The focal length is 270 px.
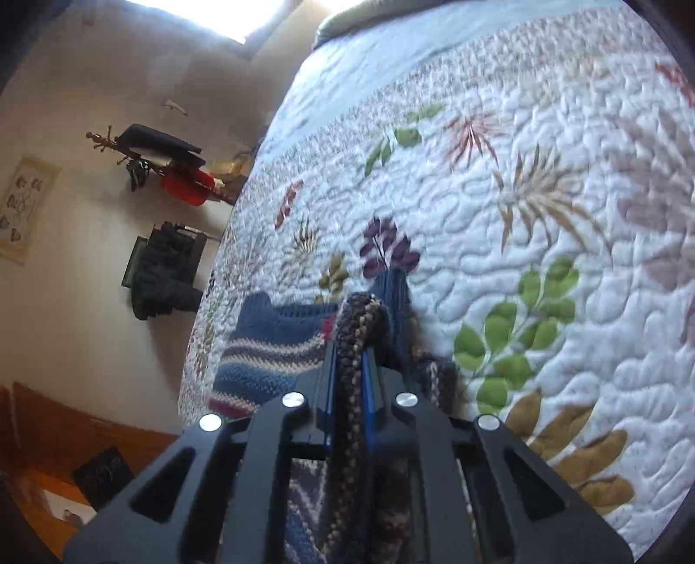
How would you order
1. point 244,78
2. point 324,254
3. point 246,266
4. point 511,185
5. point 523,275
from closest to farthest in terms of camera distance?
point 523,275 → point 511,185 → point 324,254 → point 246,266 → point 244,78

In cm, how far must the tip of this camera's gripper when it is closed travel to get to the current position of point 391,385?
4.2

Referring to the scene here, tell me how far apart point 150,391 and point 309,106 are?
7.649 feet

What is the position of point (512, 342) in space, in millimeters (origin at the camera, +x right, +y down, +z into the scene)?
(100, 35, 139)

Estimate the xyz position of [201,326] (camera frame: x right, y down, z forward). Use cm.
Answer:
(-40.1, 11.3, 64.1)

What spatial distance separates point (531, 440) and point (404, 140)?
33.9 centimetres

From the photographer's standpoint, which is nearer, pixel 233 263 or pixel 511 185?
pixel 511 185

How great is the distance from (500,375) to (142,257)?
2.24 metres

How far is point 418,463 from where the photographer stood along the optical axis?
55 millimetres

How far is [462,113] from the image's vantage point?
0.25 metres

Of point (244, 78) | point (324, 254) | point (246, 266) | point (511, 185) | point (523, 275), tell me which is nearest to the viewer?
point (523, 275)

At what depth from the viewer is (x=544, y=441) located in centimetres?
9.9

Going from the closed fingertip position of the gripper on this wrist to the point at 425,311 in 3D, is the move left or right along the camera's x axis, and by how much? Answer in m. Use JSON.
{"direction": "right", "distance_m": 0.056}

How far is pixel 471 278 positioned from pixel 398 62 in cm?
55.3

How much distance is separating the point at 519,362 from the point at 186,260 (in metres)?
1.90

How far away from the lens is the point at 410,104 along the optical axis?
33.1 cm

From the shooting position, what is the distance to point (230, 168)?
82.21 inches

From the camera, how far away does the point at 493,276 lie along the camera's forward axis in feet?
0.54

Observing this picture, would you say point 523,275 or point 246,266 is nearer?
point 523,275

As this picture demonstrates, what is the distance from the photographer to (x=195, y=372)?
22.51 inches

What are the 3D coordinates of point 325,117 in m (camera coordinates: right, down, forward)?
(-0.057, -0.406, 0.553)

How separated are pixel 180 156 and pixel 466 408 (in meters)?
2.14

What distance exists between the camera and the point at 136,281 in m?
1.41

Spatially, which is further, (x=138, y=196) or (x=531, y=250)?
(x=138, y=196)

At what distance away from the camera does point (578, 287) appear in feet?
0.38

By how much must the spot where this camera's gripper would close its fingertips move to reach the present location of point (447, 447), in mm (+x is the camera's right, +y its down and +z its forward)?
(25, 6, -72)

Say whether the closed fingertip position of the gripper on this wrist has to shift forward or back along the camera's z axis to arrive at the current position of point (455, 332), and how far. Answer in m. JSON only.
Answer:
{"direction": "forward", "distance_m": 0.042}
